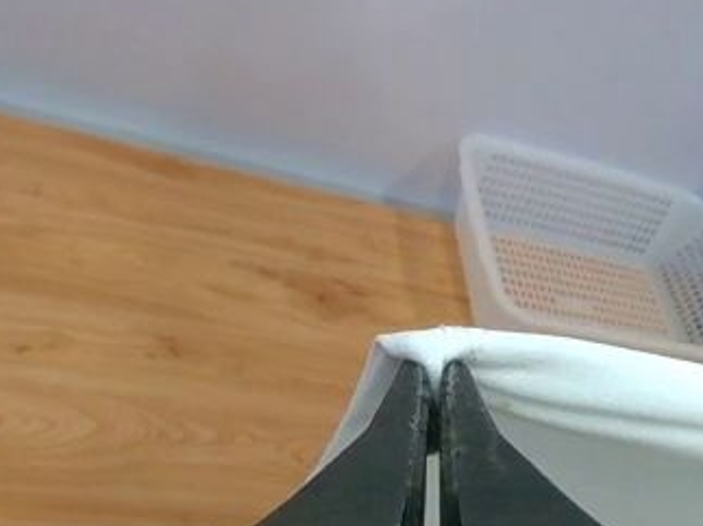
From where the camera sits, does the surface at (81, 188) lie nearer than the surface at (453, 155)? Yes.
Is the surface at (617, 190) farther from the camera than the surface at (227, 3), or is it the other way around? The surface at (617, 190).
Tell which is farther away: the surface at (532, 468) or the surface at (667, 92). The surface at (667, 92).
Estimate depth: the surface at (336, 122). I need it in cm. 90 cm.
